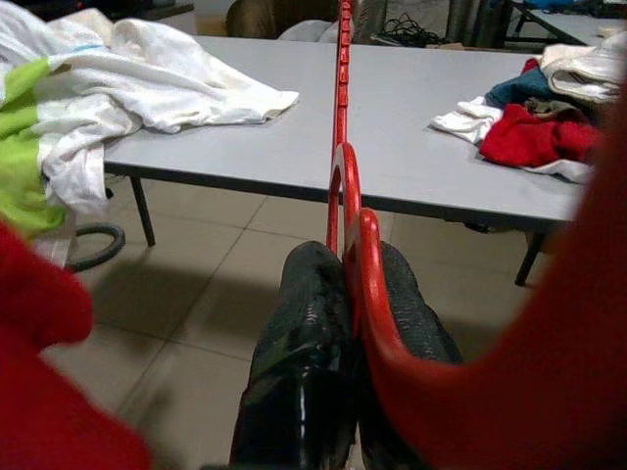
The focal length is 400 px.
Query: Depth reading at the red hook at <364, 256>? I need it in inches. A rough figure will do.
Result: The distance between the lens and the red hook at <364, 256> is 3 in.
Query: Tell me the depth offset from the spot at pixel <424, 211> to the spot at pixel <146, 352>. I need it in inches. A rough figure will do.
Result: How much farther the spot at pixel <146, 352> is than the spot at pixel <424, 211> from the camera: 27 in.
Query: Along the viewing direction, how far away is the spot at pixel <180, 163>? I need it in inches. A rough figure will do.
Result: In camera coordinates, the spot at pixel <180, 163> has a depth of 16 in.
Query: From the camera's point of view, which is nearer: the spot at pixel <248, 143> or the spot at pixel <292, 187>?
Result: Between the spot at pixel <248, 143> and the spot at pixel <292, 187>, the lens is nearest to the spot at pixel <292, 187>.
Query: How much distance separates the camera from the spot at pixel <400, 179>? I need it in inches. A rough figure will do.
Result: By my estimate, the spot at pixel <400, 179> is 15 in from the camera.
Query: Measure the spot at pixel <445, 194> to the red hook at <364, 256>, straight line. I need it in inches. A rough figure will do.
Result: distance from the spot at pixel <445, 194> to the red hook at <364, 256> is roughly 13 in
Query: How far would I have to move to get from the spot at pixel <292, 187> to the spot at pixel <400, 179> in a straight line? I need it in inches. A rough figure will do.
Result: distance from the spot at pixel <292, 187> to the spot at pixel <400, 179> is roughly 4 in
